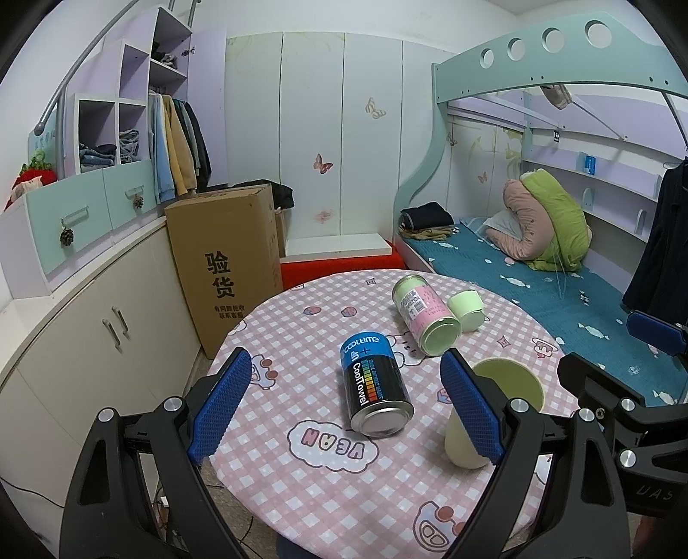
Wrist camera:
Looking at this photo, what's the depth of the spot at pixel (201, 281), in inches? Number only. 42.2
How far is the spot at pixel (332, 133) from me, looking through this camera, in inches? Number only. 59.1
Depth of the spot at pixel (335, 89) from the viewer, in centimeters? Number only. 136.2
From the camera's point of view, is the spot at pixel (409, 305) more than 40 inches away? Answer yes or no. No.
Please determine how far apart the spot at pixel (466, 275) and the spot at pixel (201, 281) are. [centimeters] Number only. 123.8
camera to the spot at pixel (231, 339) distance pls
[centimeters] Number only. 39.9
